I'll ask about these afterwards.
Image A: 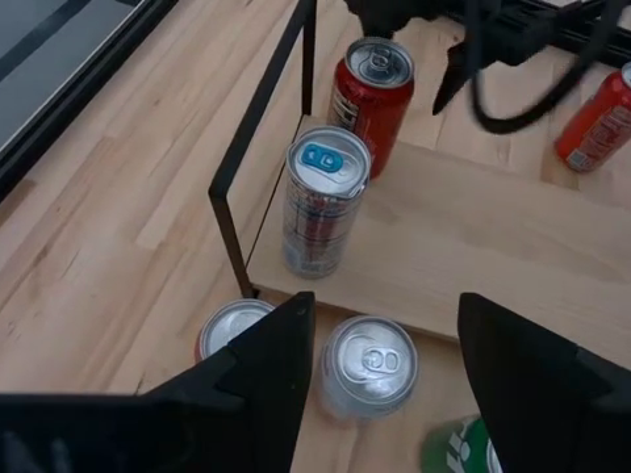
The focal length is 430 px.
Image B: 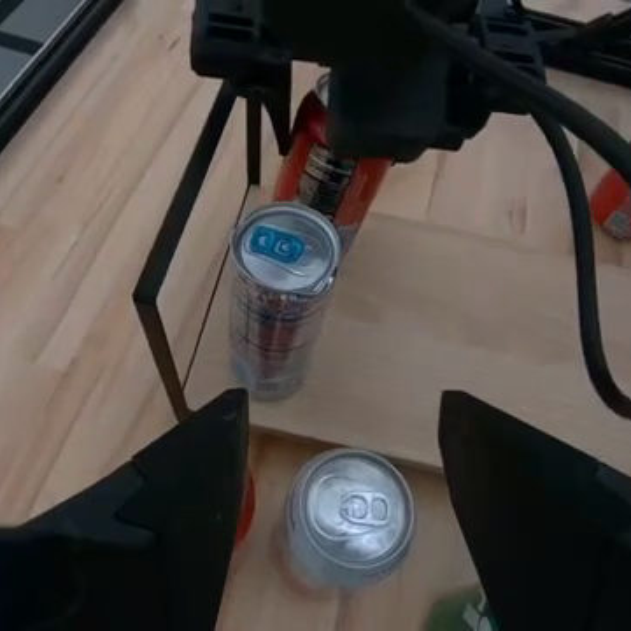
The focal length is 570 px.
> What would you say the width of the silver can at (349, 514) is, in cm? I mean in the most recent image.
About 6cm.
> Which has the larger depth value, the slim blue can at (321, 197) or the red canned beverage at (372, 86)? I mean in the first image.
The red canned beverage sits farther back.
